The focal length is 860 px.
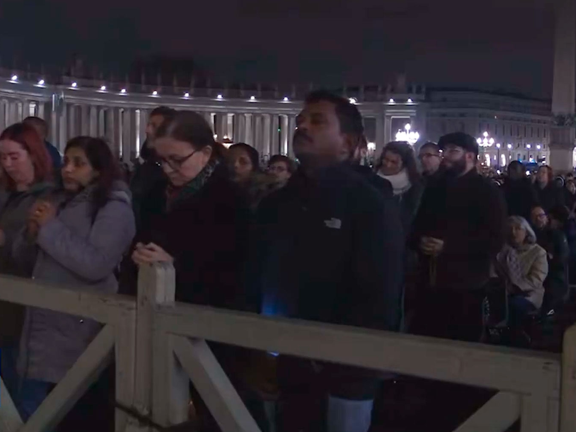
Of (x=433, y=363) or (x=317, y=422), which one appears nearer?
(x=433, y=363)

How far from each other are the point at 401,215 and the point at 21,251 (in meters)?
3.70

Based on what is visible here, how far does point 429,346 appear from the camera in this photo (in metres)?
2.45

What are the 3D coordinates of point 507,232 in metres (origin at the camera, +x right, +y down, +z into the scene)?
(2.43, 0.18, 9.57)

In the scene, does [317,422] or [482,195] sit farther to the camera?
[482,195]

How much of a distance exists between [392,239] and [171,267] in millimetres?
1105

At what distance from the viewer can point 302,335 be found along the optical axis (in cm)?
269

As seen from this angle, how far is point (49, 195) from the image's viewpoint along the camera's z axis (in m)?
4.77

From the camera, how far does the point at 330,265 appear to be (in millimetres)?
3710

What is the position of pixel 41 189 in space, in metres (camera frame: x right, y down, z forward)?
(-1.45, -0.16, 5.01)

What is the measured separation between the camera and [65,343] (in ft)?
13.9

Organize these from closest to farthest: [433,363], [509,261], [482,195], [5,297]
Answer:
[433,363] → [5,297] → [482,195] → [509,261]

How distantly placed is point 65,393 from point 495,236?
3.85 metres

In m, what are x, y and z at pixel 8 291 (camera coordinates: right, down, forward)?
(-1.19, 0.32, 3.61)

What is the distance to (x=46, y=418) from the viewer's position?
3448 mm

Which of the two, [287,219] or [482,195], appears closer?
[287,219]

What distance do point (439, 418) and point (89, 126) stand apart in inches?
2870

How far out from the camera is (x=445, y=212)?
6386mm

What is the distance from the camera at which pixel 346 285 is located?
3.73m

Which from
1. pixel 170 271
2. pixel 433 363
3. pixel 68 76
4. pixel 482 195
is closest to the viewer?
pixel 433 363

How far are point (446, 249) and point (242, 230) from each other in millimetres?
2828

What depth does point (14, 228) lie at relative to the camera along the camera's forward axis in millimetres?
5000

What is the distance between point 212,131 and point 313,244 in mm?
1003
